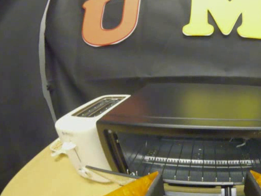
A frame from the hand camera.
camera-to-black toaster oven at (210, 114) distance	7.7in
the white slot toaster at (81, 137) camera depth	11.6in
nearer the camera, the spot at pixel (71, 69) or the spot at pixel (211, 1)	The spot at pixel (211, 1)
farther target (the spot at pixel (239, 173), the spot at pixel (125, 52))	The spot at pixel (125, 52)
camera-to-spot at pixel (204, 41) distance	20.7in
nearer the camera, the spot at pixel (80, 159) or the spot at pixel (260, 107)	The spot at pixel (260, 107)
